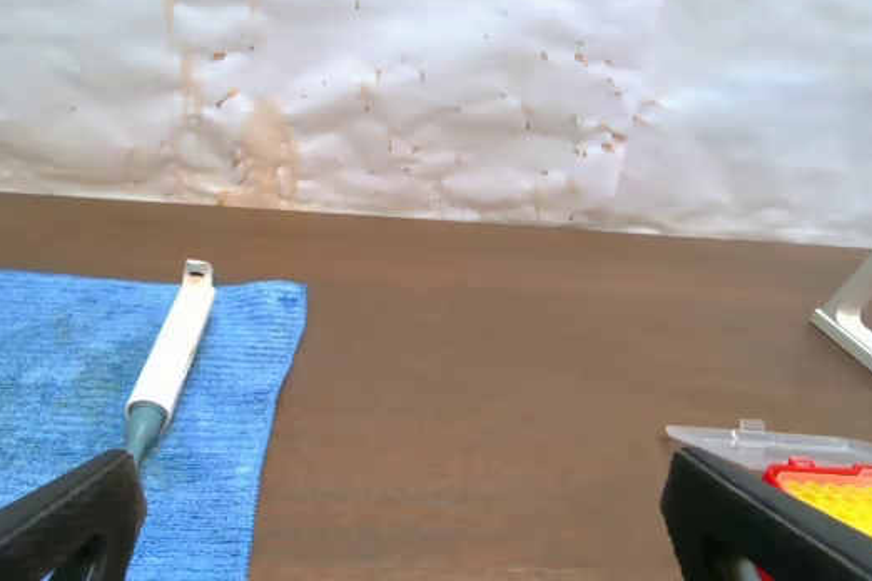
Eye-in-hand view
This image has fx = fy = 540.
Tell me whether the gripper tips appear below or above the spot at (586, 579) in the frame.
Above.
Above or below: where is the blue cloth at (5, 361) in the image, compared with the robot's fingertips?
Above.
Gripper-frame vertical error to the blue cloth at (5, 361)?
Down by 133mm.
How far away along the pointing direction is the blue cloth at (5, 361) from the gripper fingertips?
About 208mm.
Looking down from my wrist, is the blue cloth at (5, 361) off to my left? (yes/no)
Yes.
